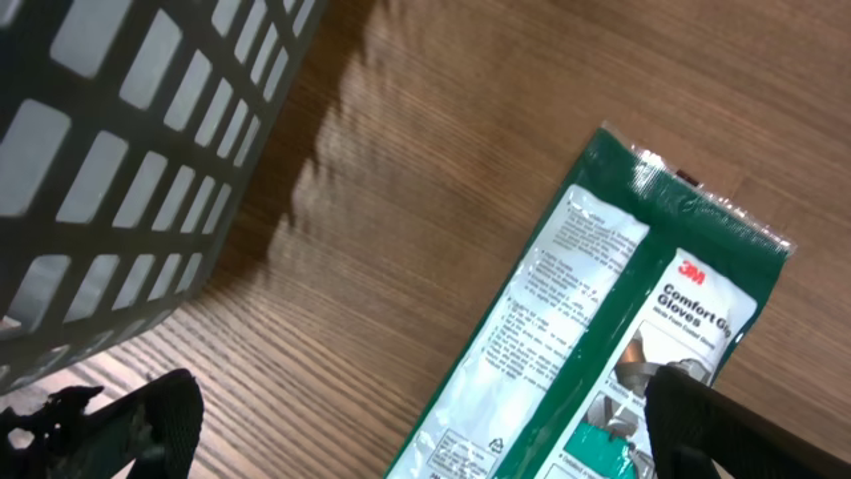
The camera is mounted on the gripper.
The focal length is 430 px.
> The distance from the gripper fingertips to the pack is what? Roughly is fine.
19 centimetres
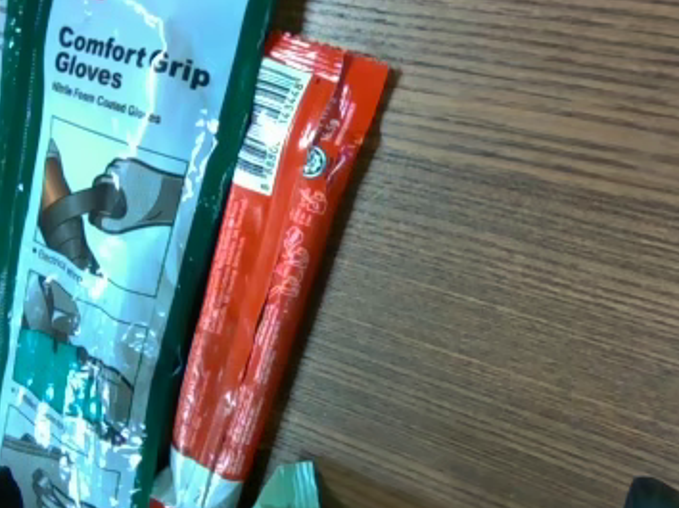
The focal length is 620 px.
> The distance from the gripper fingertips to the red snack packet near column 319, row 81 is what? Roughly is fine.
10 centimetres
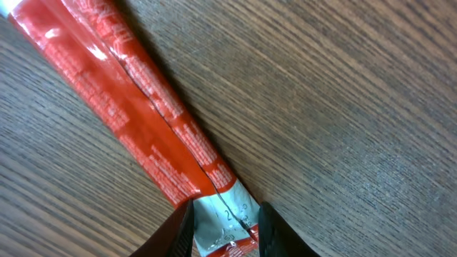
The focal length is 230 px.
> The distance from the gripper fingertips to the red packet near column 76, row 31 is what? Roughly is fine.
9 centimetres
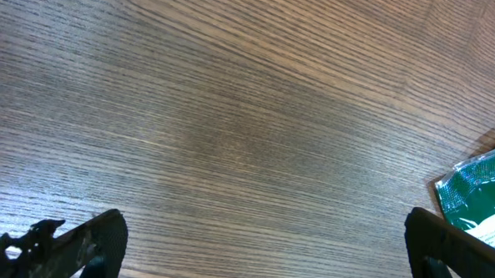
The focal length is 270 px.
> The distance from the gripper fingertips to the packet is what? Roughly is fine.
18 centimetres
